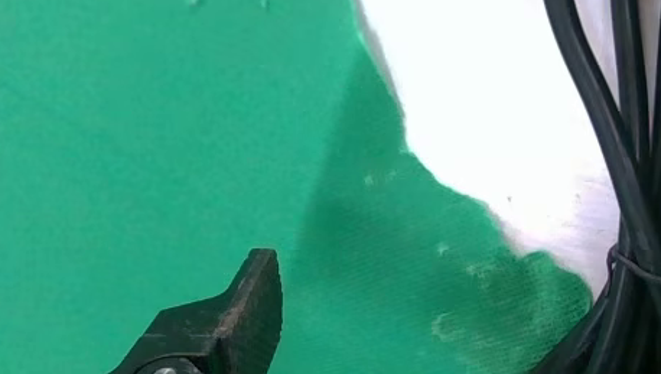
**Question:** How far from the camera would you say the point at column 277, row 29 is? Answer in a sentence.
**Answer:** The distance between the lens and the point at column 277, row 29 is 20.4 cm.

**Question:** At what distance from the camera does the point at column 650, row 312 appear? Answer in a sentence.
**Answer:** The depth of the point at column 650, row 312 is 13.4 cm.

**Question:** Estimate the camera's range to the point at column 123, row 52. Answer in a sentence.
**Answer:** From where the picture was taken, the point at column 123, row 52 is about 24.0 cm away.

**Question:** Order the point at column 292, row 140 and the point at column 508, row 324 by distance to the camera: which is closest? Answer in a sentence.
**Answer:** Measured from the camera, the closer of the point at column 292, row 140 and the point at column 508, row 324 is the point at column 508, row 324.

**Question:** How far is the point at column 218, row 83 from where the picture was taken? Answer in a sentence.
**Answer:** The range from the camera to the point at column 218, row 83 is 21.8 cm.

